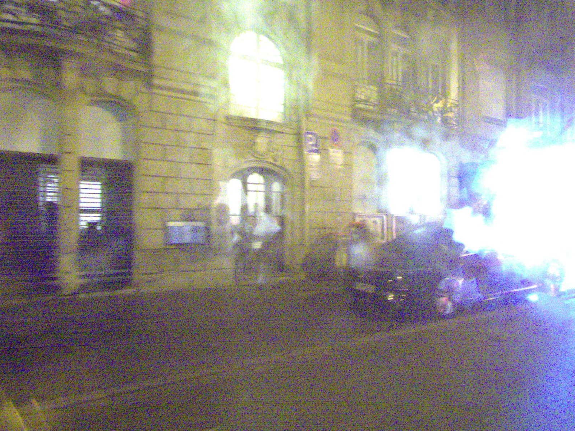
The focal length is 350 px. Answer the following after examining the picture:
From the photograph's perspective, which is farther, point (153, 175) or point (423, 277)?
point (153, 175)

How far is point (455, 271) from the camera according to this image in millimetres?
5617

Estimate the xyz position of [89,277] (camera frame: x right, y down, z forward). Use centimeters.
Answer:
(-401, 120, 721)

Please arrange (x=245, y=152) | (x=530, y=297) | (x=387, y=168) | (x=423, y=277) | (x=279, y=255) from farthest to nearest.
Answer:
(x=387, y=168)
(x=279, y=255)
(x=245, y=152)
(x=530, y=297)
(x=423, y=277)

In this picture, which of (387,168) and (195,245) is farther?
(387,168)

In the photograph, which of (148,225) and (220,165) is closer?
(148,225)

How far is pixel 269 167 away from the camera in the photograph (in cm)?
869

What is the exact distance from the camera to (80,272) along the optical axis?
7118mm

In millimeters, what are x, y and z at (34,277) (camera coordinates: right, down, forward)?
(-5004, 1189, 7067)

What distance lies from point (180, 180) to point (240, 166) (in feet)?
4.93

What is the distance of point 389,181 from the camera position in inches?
412

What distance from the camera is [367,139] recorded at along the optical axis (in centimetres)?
1016

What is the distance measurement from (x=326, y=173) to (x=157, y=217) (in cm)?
352

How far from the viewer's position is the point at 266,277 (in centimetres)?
822

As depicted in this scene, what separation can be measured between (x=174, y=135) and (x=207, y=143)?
70 centimetres

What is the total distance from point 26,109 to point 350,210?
7364 millimetres

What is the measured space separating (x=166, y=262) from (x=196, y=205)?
4.19 feet

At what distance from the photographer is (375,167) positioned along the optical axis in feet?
34.2

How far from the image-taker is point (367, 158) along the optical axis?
1031cm

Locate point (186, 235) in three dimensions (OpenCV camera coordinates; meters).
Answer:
(-2.09, 0.39, 7.37)

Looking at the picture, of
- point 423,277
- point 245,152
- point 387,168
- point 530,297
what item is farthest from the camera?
point 387,168

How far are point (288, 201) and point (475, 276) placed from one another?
14.9ft

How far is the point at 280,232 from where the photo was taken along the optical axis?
29.5 feet
